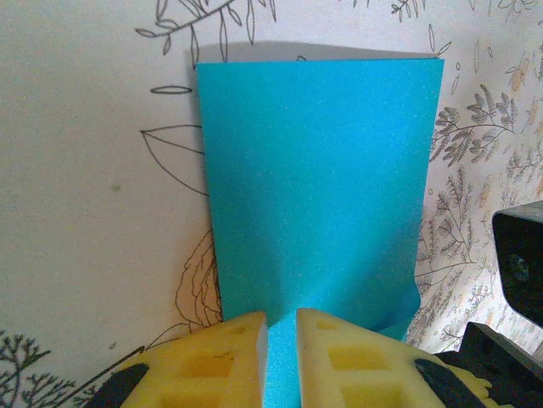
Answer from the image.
The depth of the surface at (399,359) is 2.5 inches.
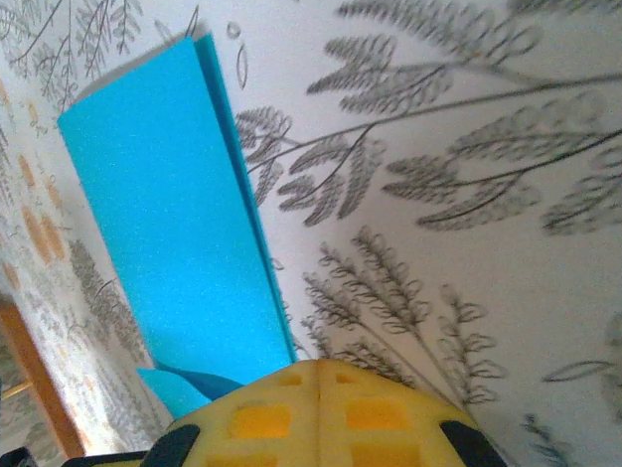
The depth of the surface at (39,75) is 6.1 inches.
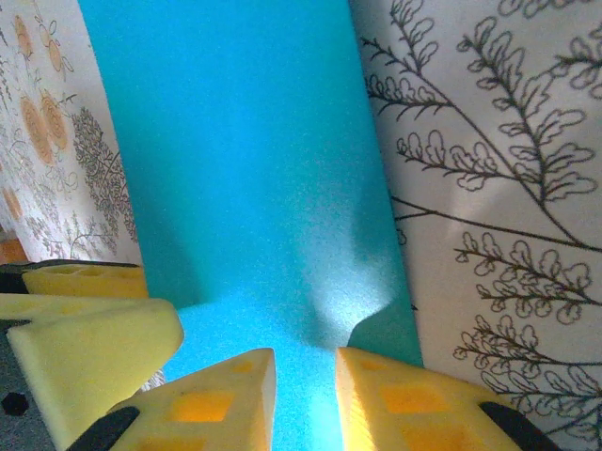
The depth of the surface at (101,23) is 4.4 inches.
